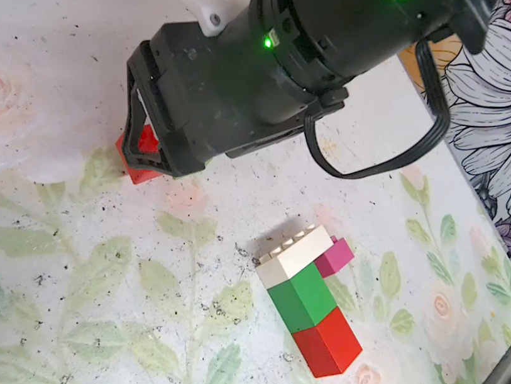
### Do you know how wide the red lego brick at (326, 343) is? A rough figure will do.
Around 4 cm across.

